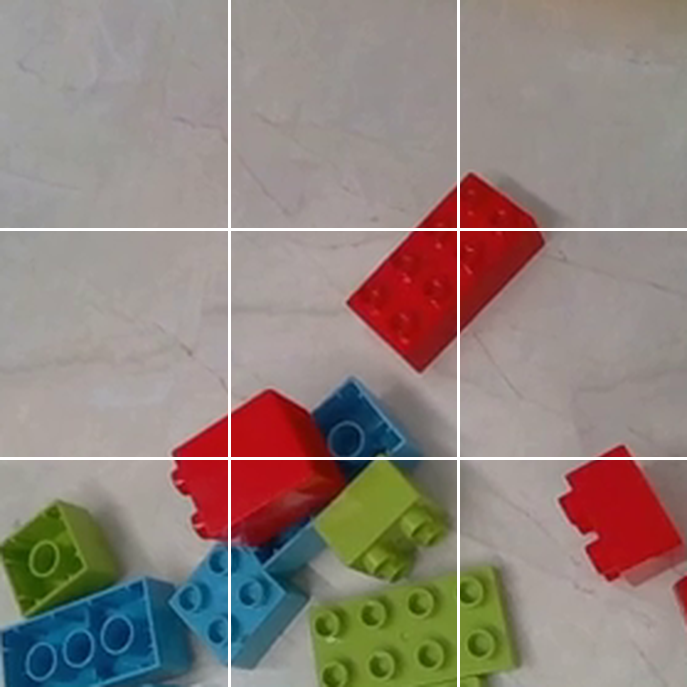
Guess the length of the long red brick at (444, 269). 0.064m
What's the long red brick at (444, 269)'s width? 0.035m
